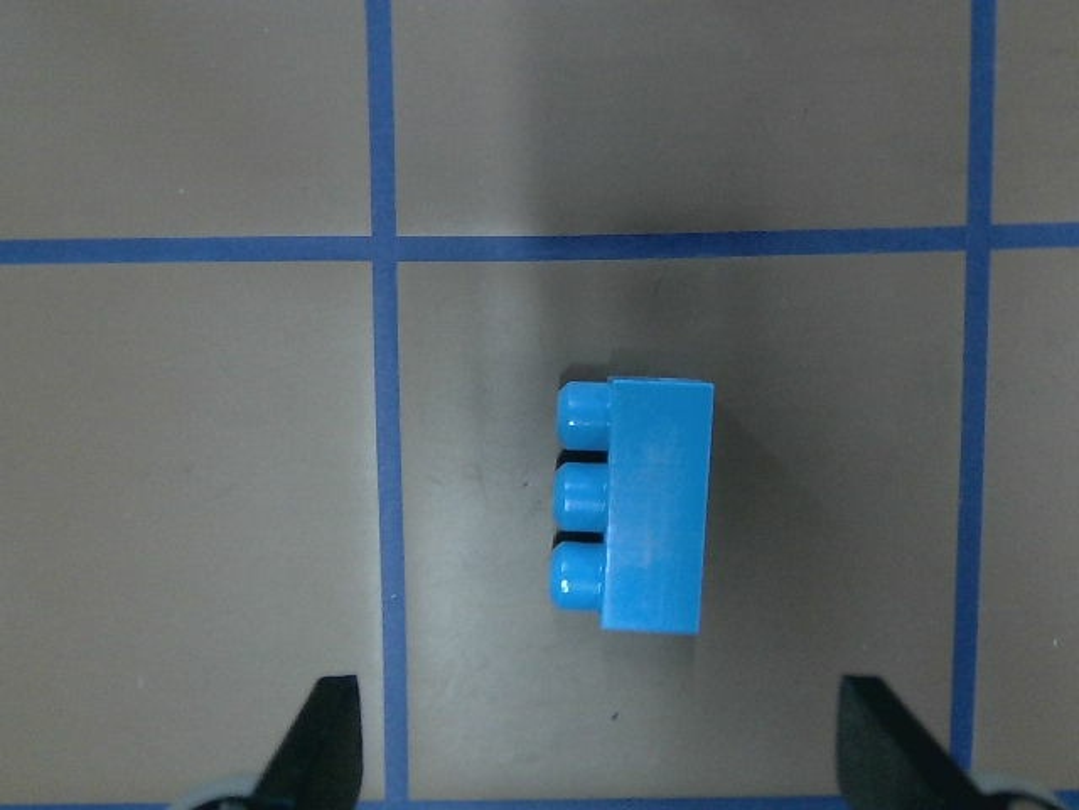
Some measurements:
What is the length of the blue block @ x=643, y=498 at its widest or tallest, whichever is longer? Round it.
10 centimeters.
open gripper how much for the blue block @ x=643, y=498? Round it.
6 centimeters.
What's the distance from my viewpoint to the blue block @ x=643, y=498? Round it.
29 centimeters.
